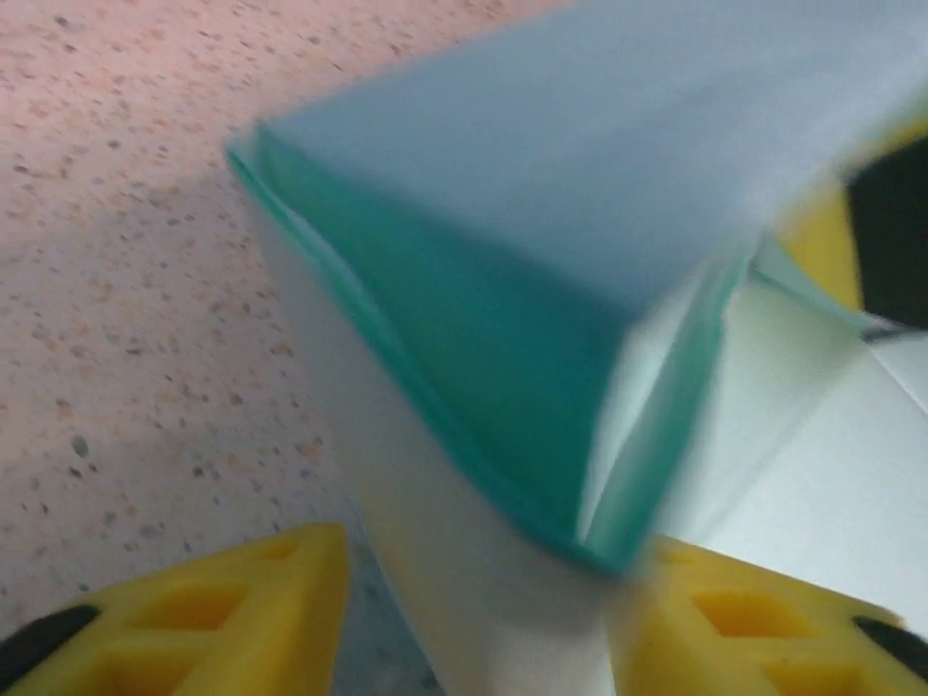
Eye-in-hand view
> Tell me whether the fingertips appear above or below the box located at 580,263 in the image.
below
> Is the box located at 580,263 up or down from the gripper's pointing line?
up
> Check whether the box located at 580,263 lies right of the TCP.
yes
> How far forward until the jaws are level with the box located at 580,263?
3.2 in
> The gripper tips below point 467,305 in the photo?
yes
